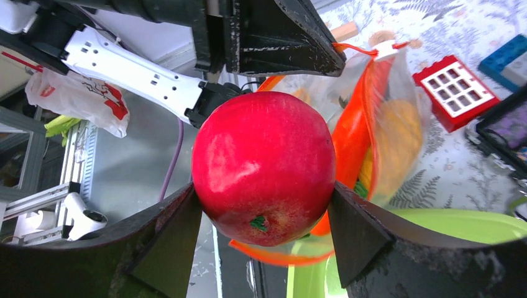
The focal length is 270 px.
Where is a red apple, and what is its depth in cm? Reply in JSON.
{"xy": [264, 151], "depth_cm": 10.9}
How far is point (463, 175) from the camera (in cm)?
36.6
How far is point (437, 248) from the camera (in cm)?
5.2
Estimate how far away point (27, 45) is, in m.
0.349
